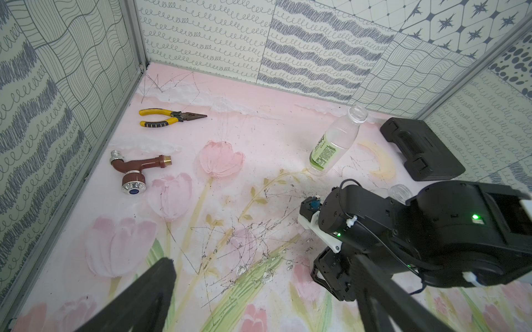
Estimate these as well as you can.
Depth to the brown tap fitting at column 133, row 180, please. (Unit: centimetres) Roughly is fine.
Roughly 35 cm from the viewpoint.
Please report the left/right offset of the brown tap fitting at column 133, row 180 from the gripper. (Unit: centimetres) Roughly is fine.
About 24 cm left.
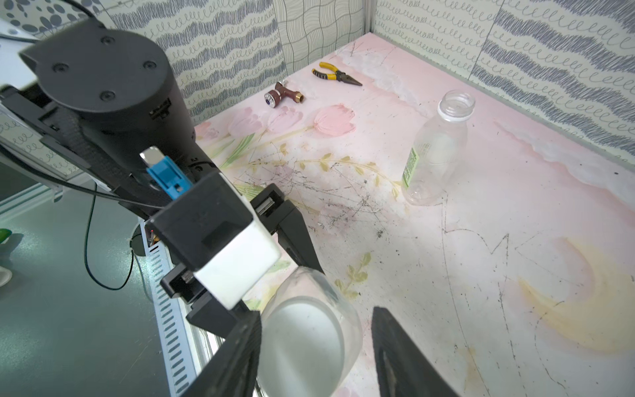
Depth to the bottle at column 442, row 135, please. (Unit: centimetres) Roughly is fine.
Roughly 30 cm from the viewpoint.
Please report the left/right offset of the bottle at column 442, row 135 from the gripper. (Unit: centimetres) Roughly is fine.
About 17 cm right.
